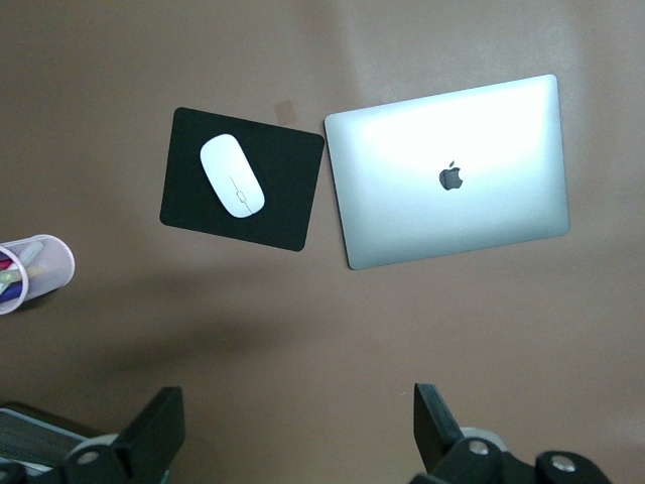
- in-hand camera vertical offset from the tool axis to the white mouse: Up 104 mm.
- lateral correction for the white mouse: Left 106 mm.
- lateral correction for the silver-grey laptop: Right.
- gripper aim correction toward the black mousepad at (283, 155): Left 47 mm, then up 152 mm.
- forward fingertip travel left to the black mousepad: 378 mm.
